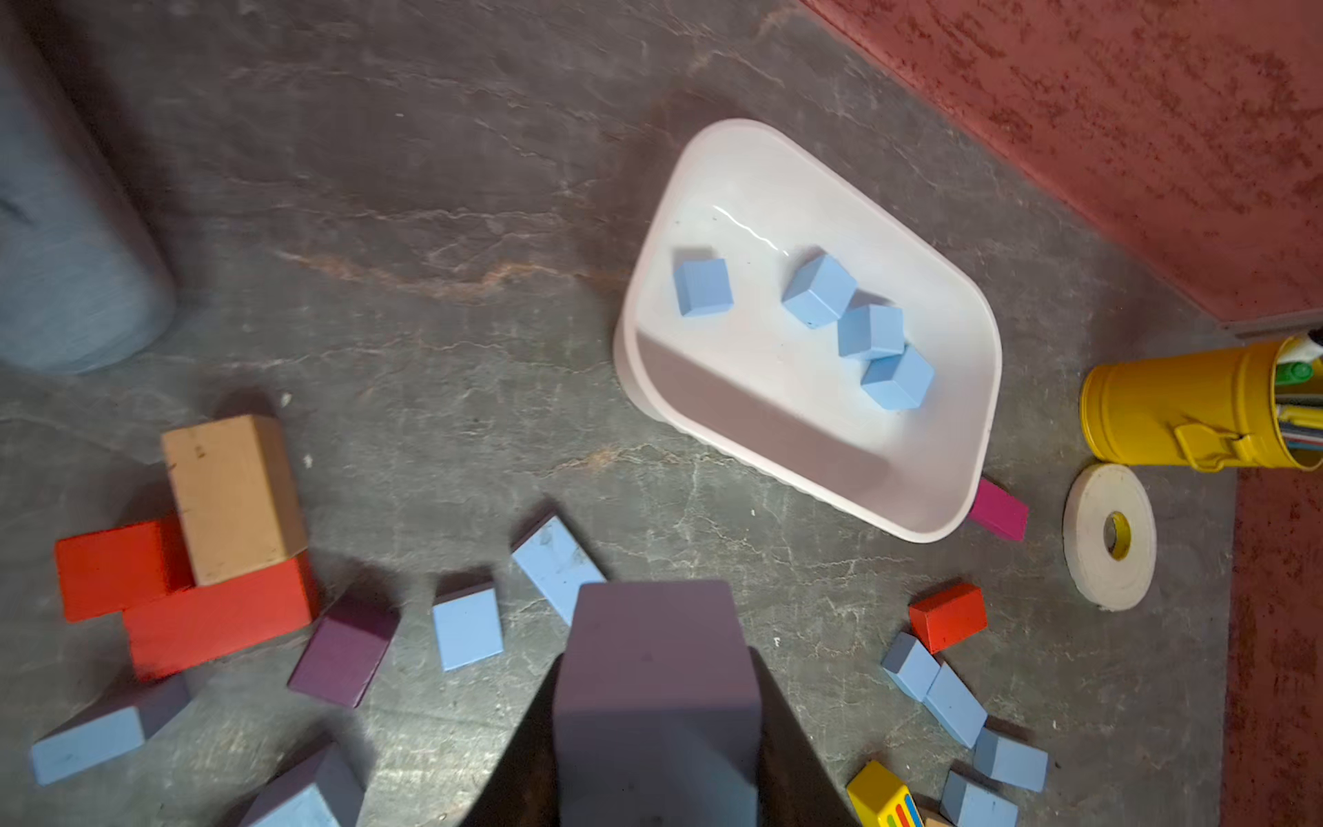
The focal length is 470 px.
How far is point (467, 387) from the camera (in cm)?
24.9
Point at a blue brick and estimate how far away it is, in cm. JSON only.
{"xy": [958, 710], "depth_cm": 33.6}
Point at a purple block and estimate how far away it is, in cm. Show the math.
Position in the image: (355, 630)
Opposite edges: (313, 635), (377, 667)
Span in pixels = sqrt((377 - 313)^2 + (667 - 635)^2) = 72 px
Physical span ≈ 2.9 cm
Distance from the camera = focal length * physical span / span in pixels = 470 * 2.9 / 72 = 18.9 cm
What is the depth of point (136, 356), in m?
0.202
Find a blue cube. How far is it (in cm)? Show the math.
Position in the image: (820, 291)
Opposite edges: (798, 270), (842, 315)
Span in pixels = sqrt((842 - 798)^2 + (315 - 270)^2) = 63 px
Physical span ≈ 4.1 cm
Distance from the camera = focal length * physical span / span in pixels = 470 * 4.1 / 63 = 30.6 cm
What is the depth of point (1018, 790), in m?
0.372
